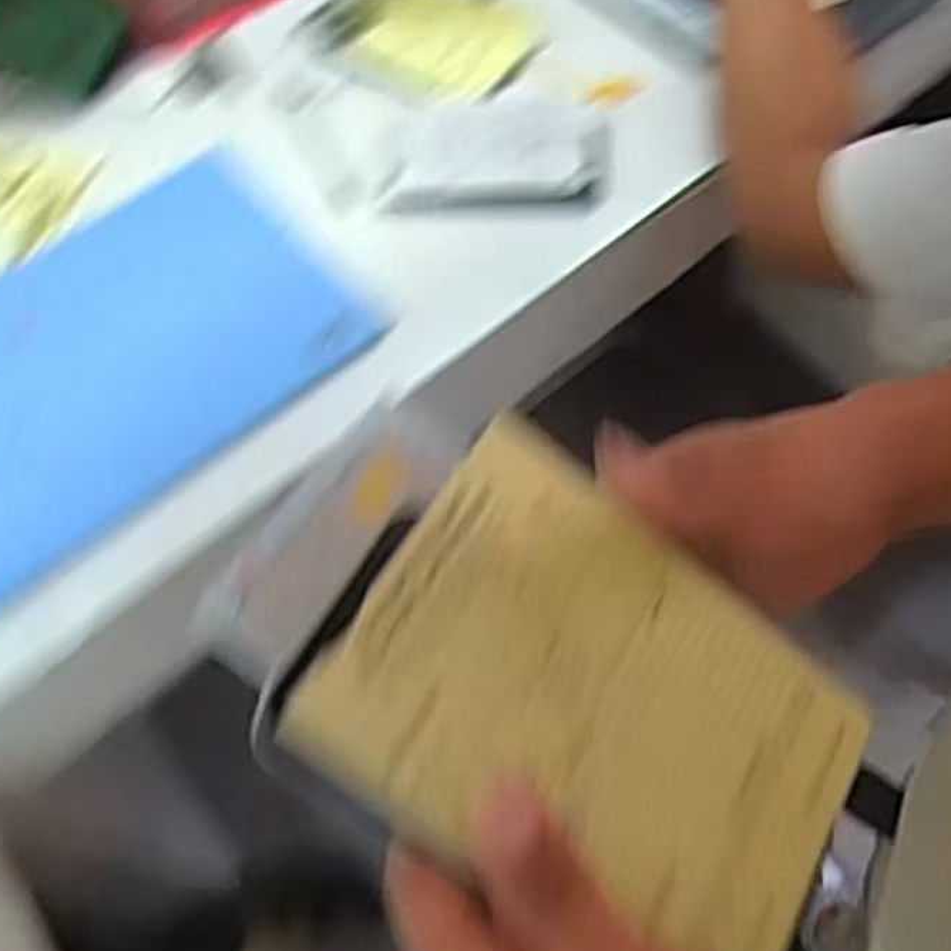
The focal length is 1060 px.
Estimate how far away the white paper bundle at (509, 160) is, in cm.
78.0
